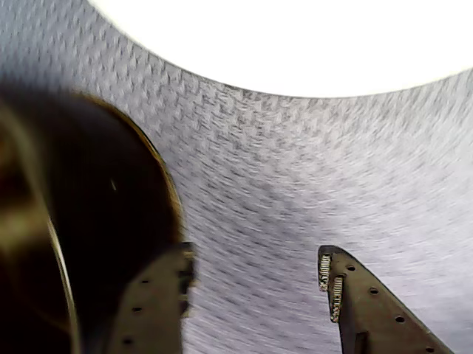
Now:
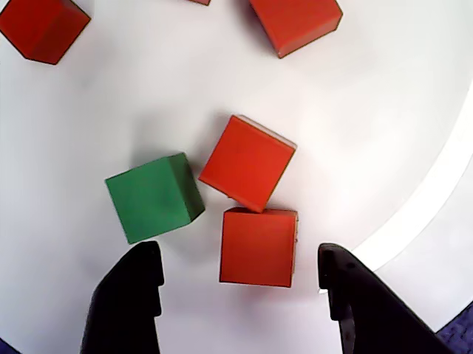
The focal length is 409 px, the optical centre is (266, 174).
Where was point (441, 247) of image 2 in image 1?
out of view
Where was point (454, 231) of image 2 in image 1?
out of view
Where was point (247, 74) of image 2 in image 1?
out of view
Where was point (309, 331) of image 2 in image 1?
out of view
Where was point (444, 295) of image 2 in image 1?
out of view
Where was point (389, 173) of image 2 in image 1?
out of view
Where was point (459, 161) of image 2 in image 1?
out of view
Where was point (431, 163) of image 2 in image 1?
out of view
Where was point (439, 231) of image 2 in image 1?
out of view
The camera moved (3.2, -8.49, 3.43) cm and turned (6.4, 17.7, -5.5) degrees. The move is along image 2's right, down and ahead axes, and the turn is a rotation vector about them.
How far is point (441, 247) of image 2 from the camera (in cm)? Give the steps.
Match in image 1: out of view, so can't triangulate
Depth ≈ 14.1 cm
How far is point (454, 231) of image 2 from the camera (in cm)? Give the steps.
Match in image 1: out of view, so can't triangulate
Depth ≈ 14.0 cm
